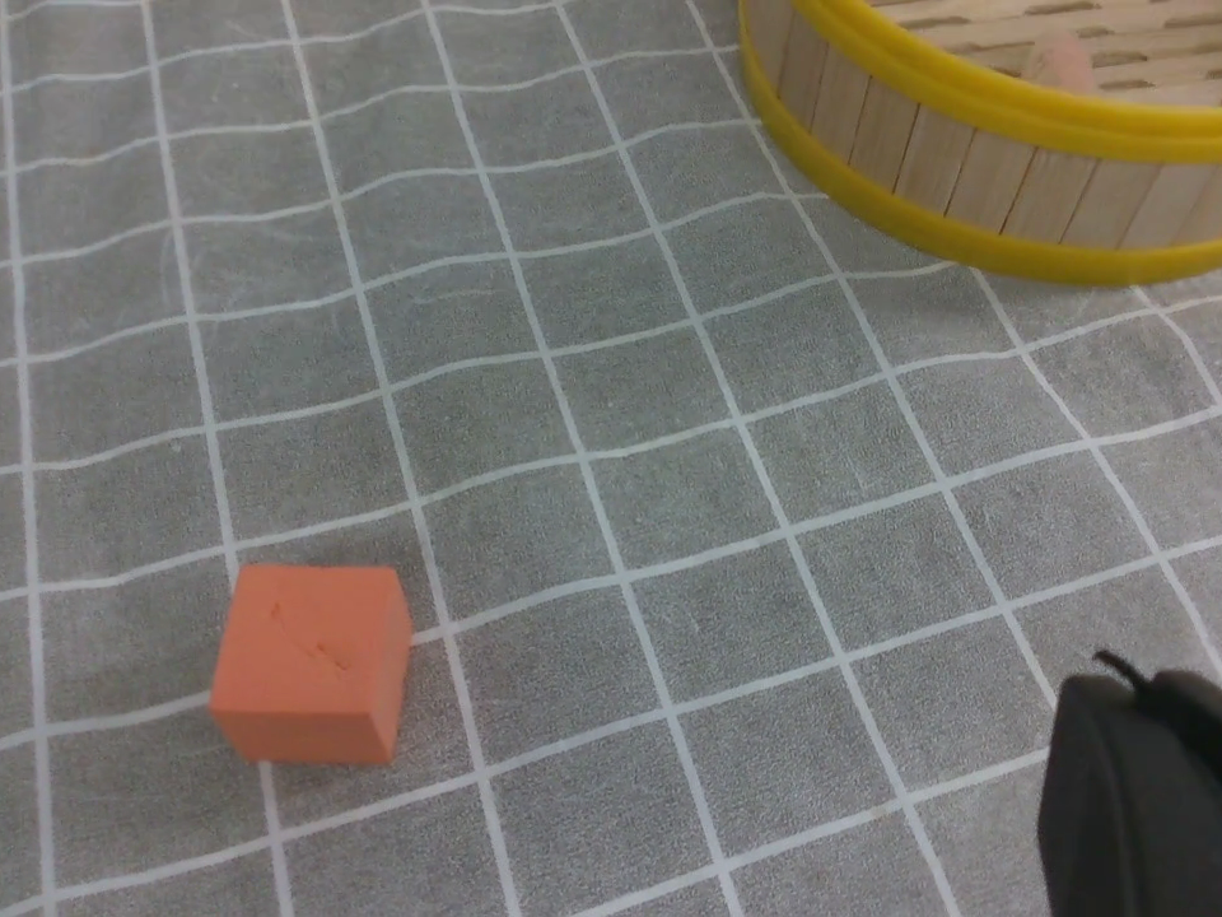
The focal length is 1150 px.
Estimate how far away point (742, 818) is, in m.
0.275
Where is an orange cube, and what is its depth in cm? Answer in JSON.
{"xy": [318, 625], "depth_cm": 25.8}
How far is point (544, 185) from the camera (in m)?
0.382
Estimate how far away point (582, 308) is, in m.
0.355
